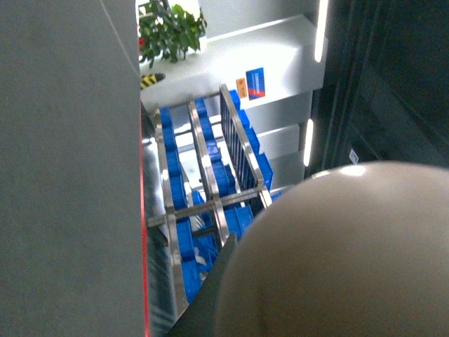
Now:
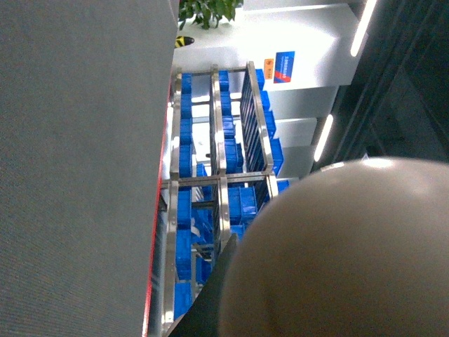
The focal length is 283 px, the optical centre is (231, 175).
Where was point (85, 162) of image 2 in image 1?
[60, 242]
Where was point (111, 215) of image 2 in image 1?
[95, 281]
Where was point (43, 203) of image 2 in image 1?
[23, 295]
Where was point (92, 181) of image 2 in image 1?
[70, 256]
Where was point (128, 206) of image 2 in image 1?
[113, 266]
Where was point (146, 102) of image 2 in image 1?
[117, 161]
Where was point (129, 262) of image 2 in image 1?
[122, 319]
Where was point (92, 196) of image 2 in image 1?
[73, 270]
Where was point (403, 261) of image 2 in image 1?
on the gripper
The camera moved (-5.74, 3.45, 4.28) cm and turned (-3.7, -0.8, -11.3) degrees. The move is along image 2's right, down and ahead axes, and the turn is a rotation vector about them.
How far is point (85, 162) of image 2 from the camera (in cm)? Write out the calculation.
Match in image 1: (60, 242)
Lens distortion: small
Corrected for the turn = (60, 242) rotated by (3.7, 0.8, 11.3) degrees = (59, 189)
Shift in y = 189 - 162 = 27 px
Pixels from centre = 189 - 175 = 14 px
Depth = (focal length · move down - pixels from centre · move ahead) / shift = (283 · 3.45 - 14 · 4.28) / 27 = (976.35 - 59.92) / 27 = 916.43 / 27 = 33.9 cm
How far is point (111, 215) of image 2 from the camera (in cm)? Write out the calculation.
Match in image 1: (95, 281)
Lens distortion: small
Corrected for the turn = (95, 281) rotated by (3.7, 0.8, 11.3) degrees = (86, 233)
Shift in x = 86 - 111 = -25 px
Pixels from centre = 86 - 231 = -145 px
Depth = (focal length · move right - pixels from centre · move ahead) / shift = (283 · (-5.74) - (-145) · 4.28) / (-25) = (-1624.42 - (-620.6)) / (-25) = -1003.82 / (-25) = 40.2 cm
